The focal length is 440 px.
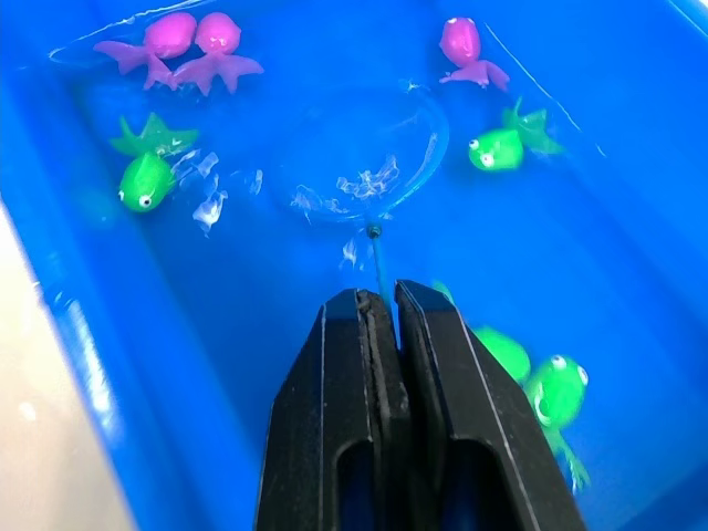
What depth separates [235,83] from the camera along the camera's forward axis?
0.593 feet

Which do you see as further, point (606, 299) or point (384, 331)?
point (606, 299)

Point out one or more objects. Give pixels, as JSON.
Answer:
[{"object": "thin-handled blue-rimmed hoop net", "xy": [371, 166]}]

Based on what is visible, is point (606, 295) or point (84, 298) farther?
point (606, 295)

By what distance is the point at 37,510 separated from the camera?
0.139m

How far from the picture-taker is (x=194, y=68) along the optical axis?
18.0cm

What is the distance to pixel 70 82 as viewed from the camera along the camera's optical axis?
174mm

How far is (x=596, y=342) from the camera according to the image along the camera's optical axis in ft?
0.522

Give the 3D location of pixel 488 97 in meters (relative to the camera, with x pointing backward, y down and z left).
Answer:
(-0.187, -0.071, -0.058)

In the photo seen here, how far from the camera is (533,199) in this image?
0.176 metres

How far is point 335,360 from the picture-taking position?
0.067m

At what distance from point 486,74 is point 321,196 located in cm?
9.1

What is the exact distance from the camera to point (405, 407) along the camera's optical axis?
63 millimetres

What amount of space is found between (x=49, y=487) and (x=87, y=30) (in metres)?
0.173

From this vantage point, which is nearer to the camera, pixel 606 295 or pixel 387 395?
pixel 387 395

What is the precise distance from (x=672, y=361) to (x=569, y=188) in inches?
2.98

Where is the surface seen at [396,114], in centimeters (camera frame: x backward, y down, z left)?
(-17.9, -6.1, -1.7)

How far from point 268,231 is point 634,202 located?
0.484 ft
